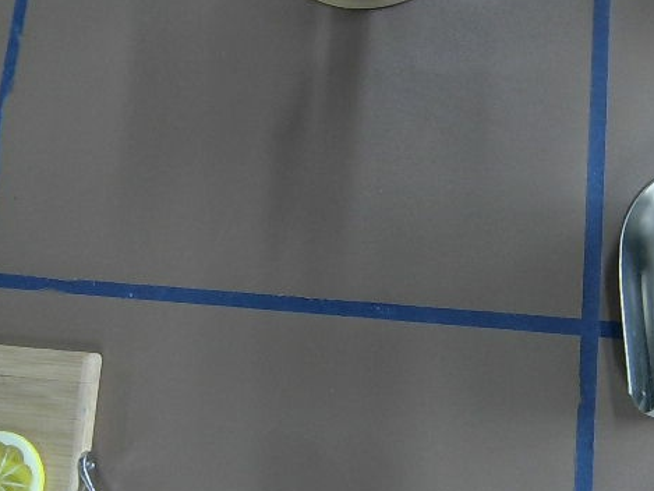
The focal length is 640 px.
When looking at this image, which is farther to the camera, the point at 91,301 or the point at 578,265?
the point at 91,301

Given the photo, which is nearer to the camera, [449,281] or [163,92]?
[449,281]

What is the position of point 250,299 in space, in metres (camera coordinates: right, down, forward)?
(-0.049, 0.035, 0.413)

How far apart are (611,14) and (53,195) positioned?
38.7 centimetres

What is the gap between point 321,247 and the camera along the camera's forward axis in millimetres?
413

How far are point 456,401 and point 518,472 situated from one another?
0.175ft

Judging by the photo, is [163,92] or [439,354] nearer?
[439,354]

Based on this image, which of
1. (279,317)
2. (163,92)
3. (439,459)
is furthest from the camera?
(163,92)

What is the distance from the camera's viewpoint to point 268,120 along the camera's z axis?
43.2 cm

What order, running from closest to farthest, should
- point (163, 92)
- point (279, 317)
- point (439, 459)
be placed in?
1. point (439, 459)
2. point (279, 317)
3. point (163, 92)

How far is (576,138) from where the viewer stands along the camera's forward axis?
0.405 metres

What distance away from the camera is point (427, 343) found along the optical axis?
395 millimetres

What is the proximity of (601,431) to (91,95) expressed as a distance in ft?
1.299

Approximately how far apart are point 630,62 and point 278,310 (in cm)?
27.3

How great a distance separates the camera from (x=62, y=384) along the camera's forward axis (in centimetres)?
40.2

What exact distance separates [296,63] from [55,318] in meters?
0.234

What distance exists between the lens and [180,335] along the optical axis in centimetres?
41.5

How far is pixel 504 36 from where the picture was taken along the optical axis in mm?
422

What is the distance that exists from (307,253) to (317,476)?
5.44 inches

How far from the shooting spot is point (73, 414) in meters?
0.398

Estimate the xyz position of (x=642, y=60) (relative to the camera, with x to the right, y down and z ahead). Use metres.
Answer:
(0.198, -0.116, 0.408)

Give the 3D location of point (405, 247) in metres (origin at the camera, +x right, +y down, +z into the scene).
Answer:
(0.049, 0.001, 0.407)

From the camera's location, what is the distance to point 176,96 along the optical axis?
0.443m
